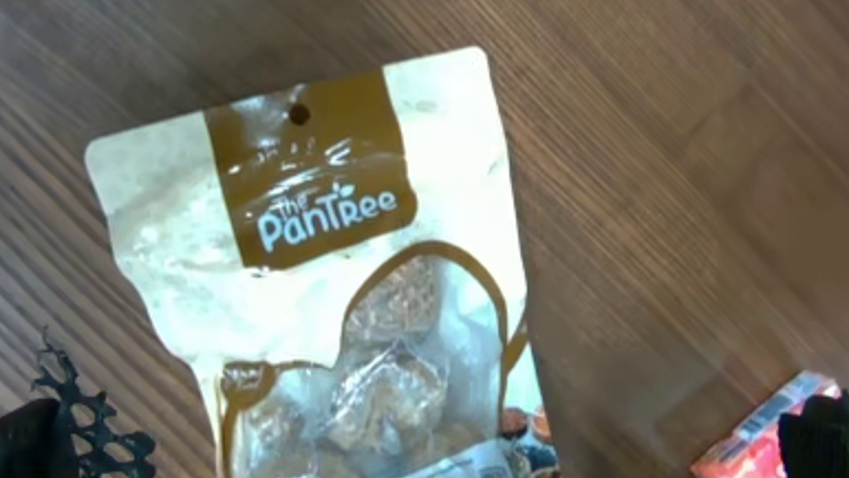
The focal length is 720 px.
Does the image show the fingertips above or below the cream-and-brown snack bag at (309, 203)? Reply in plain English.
In the image, the fingertips are below the cream-and-brown snack bag at (309, 203).
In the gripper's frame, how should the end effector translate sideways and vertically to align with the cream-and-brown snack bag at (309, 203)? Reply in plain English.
To line the gripper up with the cream-and-brown snack bag at (309, 203) in its own frame, it should move 0.046 m to the left and 0.049 m down.
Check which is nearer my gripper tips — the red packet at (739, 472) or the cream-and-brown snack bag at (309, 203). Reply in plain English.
Out of the red packet at (739, 472) and the cream-and-brown snack bag at (309, 203), the TCP is closer to the cream-and-brown snack bag.
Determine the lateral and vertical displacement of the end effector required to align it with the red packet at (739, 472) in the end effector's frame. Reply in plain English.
Aligning the claw with the red packet at (739, 472) in gripper coordinates takes 0.141 m to the right and 0.191 m down.
